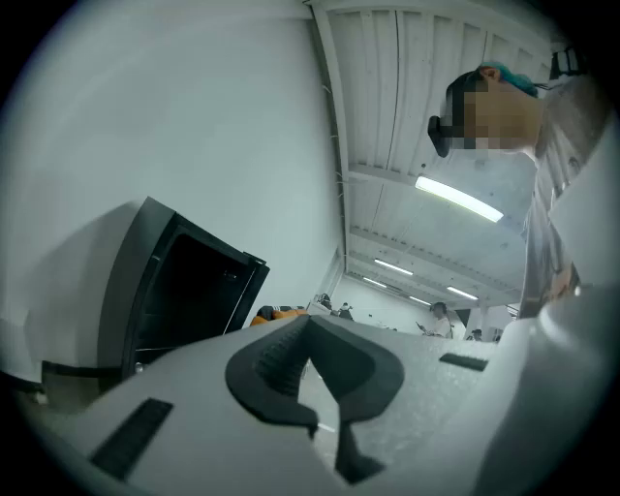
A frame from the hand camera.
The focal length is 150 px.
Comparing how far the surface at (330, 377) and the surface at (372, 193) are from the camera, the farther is the surface at (372, 193).
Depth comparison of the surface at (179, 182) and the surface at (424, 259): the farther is the surface at (424, 259).
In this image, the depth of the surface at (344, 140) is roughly 1.5 m.
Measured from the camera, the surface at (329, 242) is 2.8 m away.
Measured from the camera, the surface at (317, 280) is 2.9 m away.
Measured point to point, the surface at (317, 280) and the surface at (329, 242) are 0.8 m apart.
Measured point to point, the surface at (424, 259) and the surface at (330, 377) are 3.6 m apart.
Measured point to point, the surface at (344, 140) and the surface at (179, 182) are 1.7 m apart.
